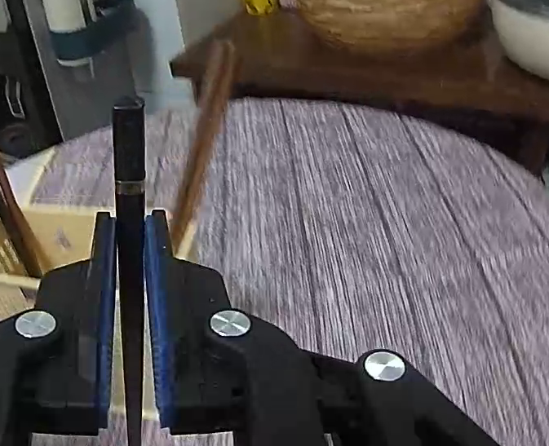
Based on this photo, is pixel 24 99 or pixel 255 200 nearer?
pixel 255 200

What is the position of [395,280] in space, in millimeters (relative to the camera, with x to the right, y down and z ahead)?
(112, 56, 451)

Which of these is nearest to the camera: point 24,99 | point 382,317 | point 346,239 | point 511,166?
point 382,317

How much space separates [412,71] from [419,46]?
5.1 cm

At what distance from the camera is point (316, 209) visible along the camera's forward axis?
1.771 ft

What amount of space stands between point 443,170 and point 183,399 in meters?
0.542

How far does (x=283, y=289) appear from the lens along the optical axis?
45.6 centimetres

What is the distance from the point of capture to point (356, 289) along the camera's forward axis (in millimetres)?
448

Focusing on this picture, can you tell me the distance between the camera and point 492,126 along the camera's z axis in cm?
76.0

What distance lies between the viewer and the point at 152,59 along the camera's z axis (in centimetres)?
101.8

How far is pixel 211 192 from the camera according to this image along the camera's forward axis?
574mm

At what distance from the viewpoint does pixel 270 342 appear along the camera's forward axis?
0.080 meters

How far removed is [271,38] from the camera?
0.946 meters

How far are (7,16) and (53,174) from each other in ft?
1.147

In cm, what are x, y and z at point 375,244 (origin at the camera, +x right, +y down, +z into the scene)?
(10.0, 2.4, 48.9)

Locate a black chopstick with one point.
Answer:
(130, 177)

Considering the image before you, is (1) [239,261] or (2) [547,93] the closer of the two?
(1) [239,261]

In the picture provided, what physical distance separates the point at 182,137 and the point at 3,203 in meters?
0.391
